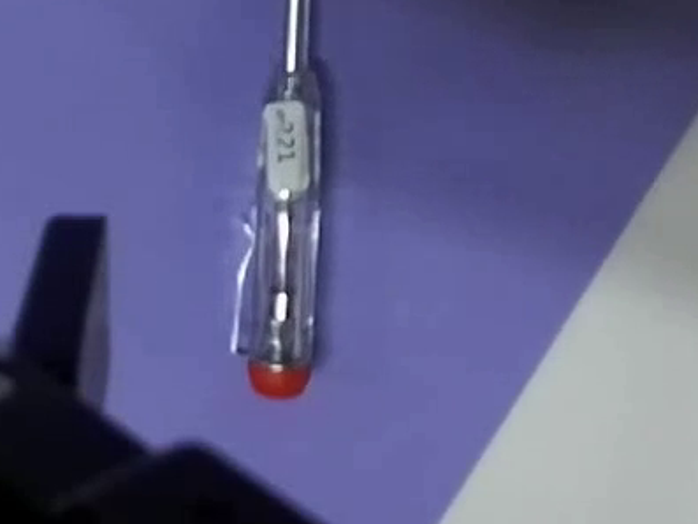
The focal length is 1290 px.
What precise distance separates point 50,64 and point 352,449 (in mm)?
120

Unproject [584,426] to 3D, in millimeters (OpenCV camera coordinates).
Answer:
(57, 39, 328)

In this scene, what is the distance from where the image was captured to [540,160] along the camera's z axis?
303mm

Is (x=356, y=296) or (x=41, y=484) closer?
(x=41, y=484)

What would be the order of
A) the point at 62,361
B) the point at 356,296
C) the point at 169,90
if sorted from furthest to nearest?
the point at 356,296
the point at 169,90
the point at 62,361

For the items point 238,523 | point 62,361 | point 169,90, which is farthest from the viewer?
point 169,90

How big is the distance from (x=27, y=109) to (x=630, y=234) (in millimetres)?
144

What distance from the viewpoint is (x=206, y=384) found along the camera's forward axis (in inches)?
12.51

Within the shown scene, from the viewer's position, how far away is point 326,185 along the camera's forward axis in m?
0.302

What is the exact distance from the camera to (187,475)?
97mm

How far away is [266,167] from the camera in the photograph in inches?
11.53

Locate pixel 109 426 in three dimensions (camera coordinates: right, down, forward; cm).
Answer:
(-2.1, 1.4, 11.1)

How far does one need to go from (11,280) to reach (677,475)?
17.0 cm

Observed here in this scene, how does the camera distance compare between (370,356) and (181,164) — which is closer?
(181,164)

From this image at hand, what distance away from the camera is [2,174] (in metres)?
0.296

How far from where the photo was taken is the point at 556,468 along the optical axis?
13.07 inches

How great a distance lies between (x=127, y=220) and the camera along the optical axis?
0.991 feet

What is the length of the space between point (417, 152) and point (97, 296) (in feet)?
0.557

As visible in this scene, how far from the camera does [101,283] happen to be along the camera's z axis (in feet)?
0.464

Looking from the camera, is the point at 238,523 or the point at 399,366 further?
the point at 399,366

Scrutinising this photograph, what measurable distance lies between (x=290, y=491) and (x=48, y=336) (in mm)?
209

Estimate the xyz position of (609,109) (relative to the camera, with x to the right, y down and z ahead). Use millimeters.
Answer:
(59, -35, 300)

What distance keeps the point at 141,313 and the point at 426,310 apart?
0.224ft
